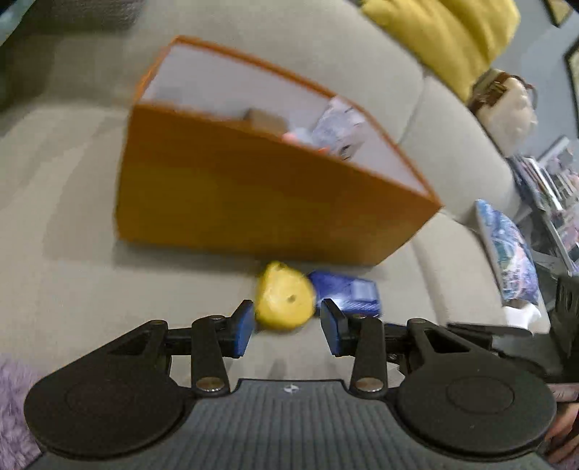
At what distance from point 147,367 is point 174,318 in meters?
0.142

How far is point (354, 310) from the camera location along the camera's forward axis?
264mm

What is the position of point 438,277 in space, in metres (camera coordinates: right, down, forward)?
(0.272, 0.067, 0.450)

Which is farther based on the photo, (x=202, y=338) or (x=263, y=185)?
(x=263, y=185)

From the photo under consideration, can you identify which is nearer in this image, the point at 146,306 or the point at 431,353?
the point at 431,353

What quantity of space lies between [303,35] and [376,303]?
0.396m

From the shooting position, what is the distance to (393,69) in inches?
16.49

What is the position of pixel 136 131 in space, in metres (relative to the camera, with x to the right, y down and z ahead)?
(-0.081, -0.057, 0.116)

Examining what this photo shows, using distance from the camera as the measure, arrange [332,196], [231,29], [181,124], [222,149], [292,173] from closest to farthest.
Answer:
[181,124], [222,149], [292,173], [332,196], [231,29]

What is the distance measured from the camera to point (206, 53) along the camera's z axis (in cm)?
25.6

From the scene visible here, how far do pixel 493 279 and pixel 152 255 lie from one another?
865 mm

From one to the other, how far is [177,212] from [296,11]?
0.366m

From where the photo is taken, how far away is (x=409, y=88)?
45.4 centimetres

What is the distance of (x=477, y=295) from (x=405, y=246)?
0.281 m

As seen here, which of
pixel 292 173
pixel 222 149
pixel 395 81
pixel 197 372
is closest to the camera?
pixel 197 372

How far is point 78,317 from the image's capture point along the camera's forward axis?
149mm

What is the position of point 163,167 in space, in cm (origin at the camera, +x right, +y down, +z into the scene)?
(-7.4, -4.3, 14.0)

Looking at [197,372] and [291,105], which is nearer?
[197,372]

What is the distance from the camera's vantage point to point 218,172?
155mm

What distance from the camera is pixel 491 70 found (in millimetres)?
559

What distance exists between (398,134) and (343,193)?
0.411 metres

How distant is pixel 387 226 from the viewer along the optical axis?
0.855ft

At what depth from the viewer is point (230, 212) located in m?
0.190
